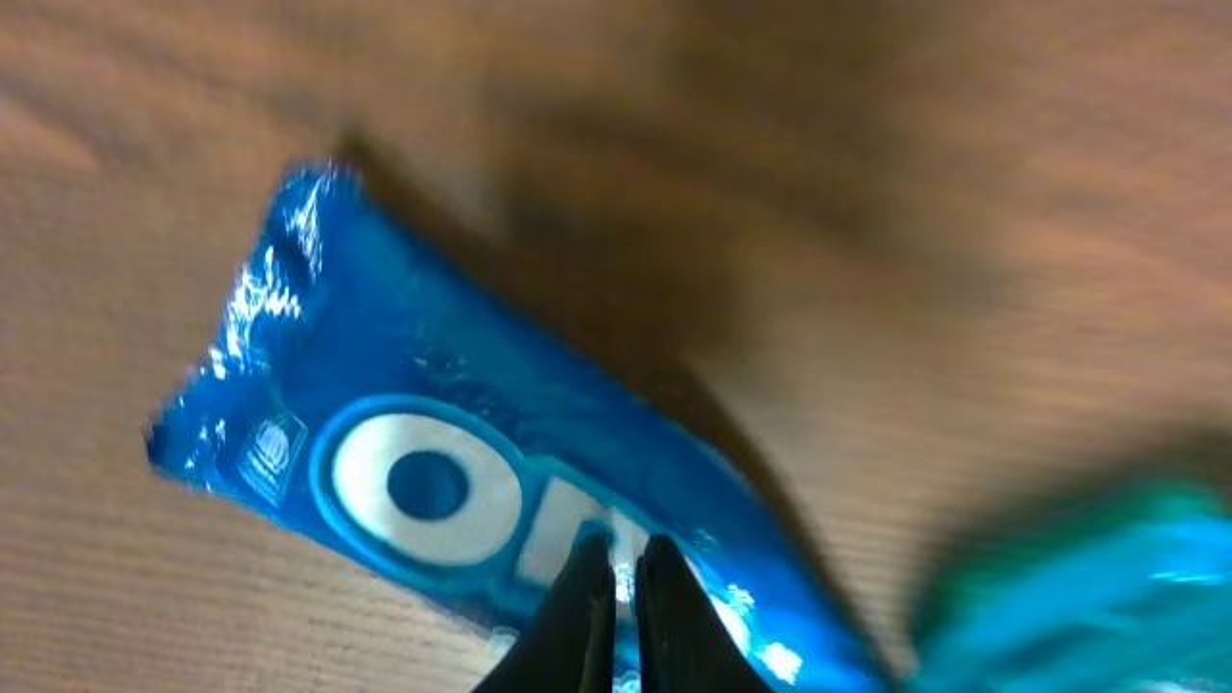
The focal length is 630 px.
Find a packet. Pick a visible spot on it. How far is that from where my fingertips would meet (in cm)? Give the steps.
Where the fingertips would meet: at (613, 568), depth ≈ 9.5 cm
Packet: at (387, 414), depth ≈ 10.6 cm
Forward = object depth − fingertip depth = 10.6 − 9.5 = 1.1 cm
Right of the fingertips ≈ -3.8 cm
Down from the fingertips ≈ -2.2 cm
Straight-line distance = √(forward² + right² + down²) = √(1.1² + (-3.8)² + (-2.2)²) = 4.5 cm
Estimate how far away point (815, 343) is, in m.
0.126
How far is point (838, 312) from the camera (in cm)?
12.5
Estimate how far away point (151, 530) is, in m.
0.131
